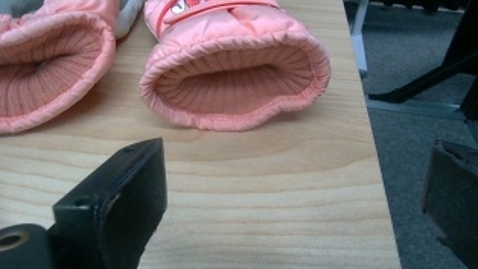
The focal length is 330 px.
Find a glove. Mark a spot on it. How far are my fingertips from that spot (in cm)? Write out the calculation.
Where the fingertips would meet: at (287, 161), depth ≈ 11.2 cm
Glove: at (210, 18), depth ≈ 16.7 cm
Forward = object depth − fingertip depth = 16.7 − 11.2 = 5.5 cm
Right of the fingertips ≈ -3.4 cm
Down from the fingertips ≈ -6.9 cm
Distance = √(forward² + right² + down²) = √(5.5² + (-3.4)² + (-6.9)²) = 9.5 cm
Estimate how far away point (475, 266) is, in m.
0.074
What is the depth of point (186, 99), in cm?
17.9
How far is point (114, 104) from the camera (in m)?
0.202
